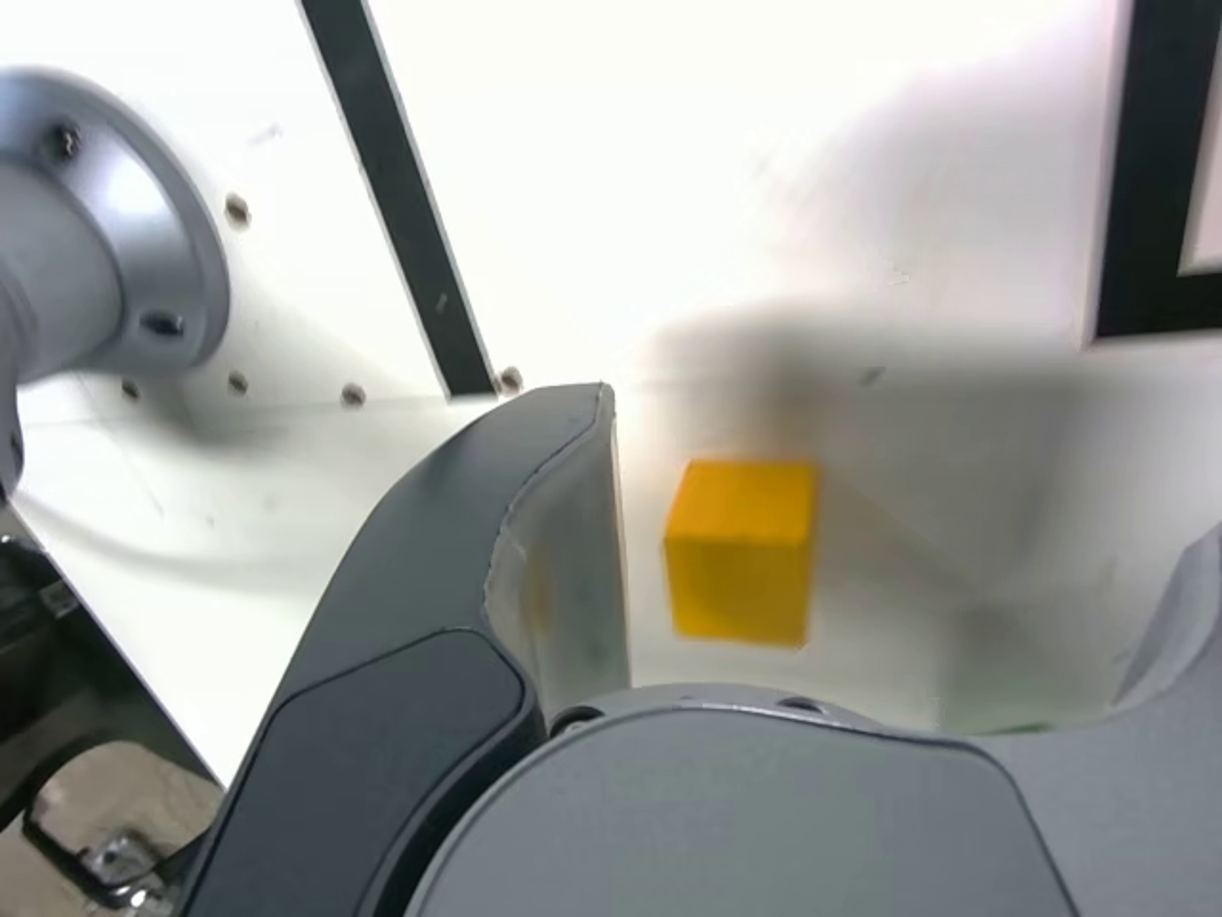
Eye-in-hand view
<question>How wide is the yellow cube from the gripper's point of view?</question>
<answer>41mm</answer>
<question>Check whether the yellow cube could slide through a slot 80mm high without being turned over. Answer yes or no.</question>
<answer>yes</answer>
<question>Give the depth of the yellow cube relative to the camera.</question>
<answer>203mm</answer>
